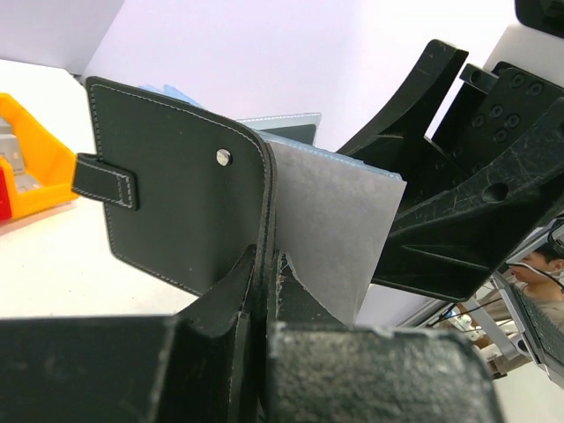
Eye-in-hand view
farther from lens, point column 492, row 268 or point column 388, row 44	point column 388, row 44
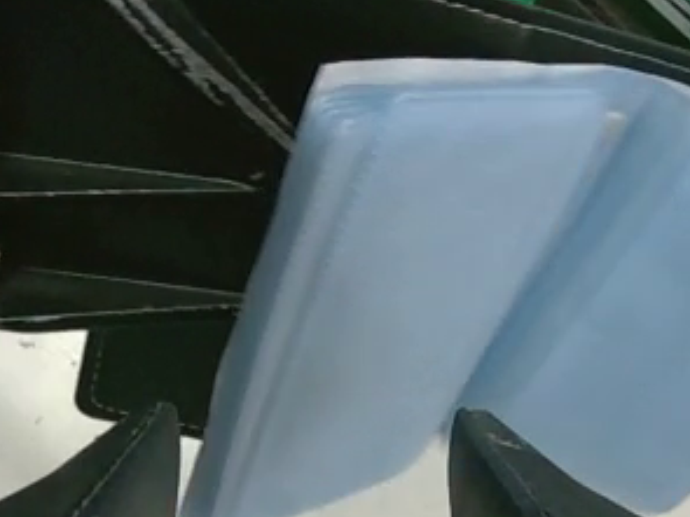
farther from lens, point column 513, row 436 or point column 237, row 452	point column 237, row 452
